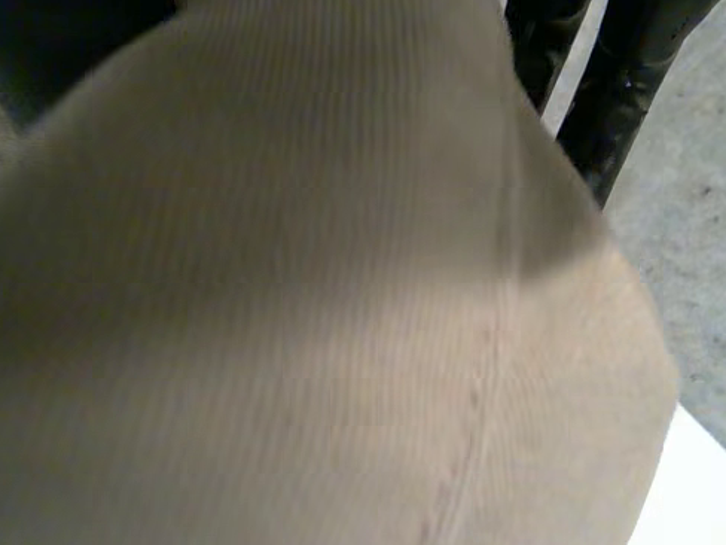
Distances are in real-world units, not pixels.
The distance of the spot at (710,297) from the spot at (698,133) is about 5.9 inches.
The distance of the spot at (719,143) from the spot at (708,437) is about 10.2 inches.
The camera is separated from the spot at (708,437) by 19.6 inches.
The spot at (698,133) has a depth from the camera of 20.6 inches.
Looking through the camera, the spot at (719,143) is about 20.3 inches away.
